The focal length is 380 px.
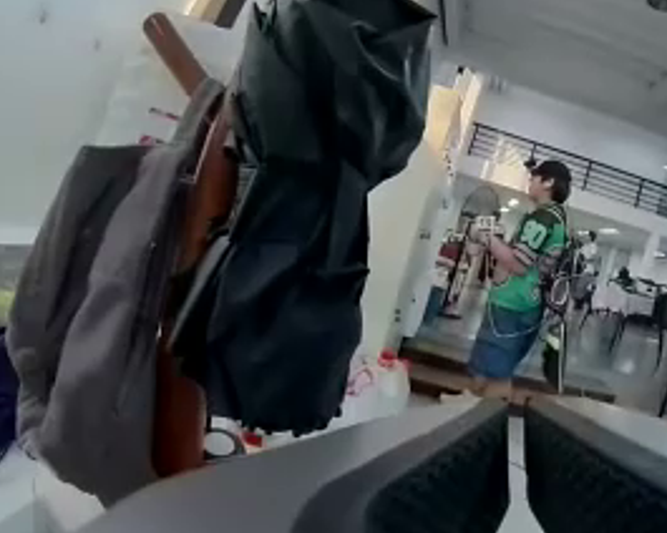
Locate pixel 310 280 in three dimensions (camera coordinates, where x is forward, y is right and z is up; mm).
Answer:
(172, -10, -6)

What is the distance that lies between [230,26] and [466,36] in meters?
2.442

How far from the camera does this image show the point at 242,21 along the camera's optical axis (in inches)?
53.37

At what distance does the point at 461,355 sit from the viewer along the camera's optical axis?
2.908 m

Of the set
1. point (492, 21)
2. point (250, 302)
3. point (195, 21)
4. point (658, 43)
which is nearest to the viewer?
point (250, 302)

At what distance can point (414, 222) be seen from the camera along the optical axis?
6.196ft

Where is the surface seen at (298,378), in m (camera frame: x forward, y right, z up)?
(0.181, -0.017, -0.049)

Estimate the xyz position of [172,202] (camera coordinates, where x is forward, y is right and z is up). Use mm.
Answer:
(200, -80, 29)

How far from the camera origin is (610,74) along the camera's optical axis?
2.244 meters

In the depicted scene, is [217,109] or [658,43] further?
[658,43]

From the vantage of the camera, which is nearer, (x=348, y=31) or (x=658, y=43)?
(x=348, y=31)

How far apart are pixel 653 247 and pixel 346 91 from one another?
4453 mm

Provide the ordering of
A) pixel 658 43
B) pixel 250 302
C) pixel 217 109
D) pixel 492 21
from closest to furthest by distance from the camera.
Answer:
1. pixel 250 302
2. pixel 217 109
3. pixel 658 43
4. pixel 492 21

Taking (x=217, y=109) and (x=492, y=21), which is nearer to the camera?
(x=217, y=109)

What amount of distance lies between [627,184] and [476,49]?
233.2 cm

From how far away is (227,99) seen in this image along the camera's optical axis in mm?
201

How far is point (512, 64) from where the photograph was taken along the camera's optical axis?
277.4cm

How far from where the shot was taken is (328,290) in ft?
0.570

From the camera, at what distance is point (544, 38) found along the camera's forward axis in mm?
2289

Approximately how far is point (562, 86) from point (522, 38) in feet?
2.320

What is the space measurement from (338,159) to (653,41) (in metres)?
2.864

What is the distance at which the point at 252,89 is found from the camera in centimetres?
16.1

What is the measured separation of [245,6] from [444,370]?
251.4cm
